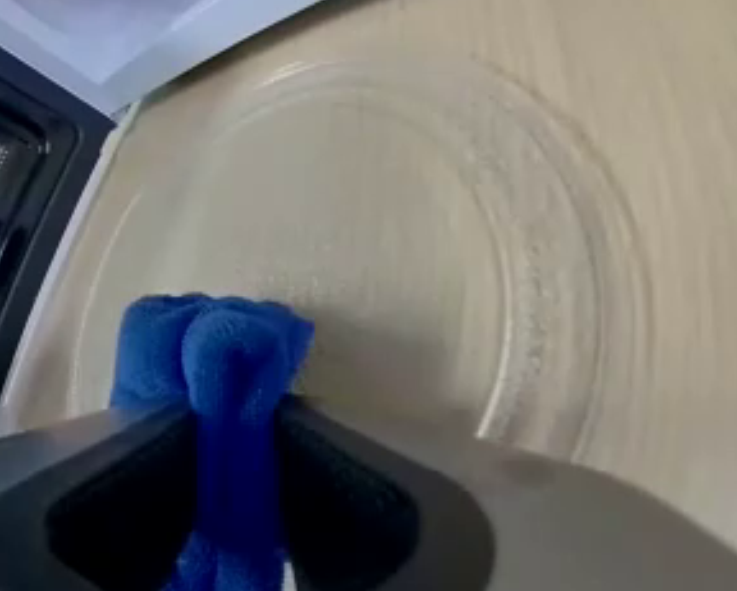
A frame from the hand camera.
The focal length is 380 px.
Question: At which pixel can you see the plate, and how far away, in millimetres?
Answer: column 438, row 221, 128 millimetres

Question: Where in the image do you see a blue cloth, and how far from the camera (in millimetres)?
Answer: column 229, row 431, 98 millimetres

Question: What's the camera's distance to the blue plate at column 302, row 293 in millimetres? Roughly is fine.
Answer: No blue plate in this image.

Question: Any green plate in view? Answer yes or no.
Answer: No.

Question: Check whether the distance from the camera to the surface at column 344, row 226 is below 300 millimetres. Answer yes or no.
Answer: Yes.

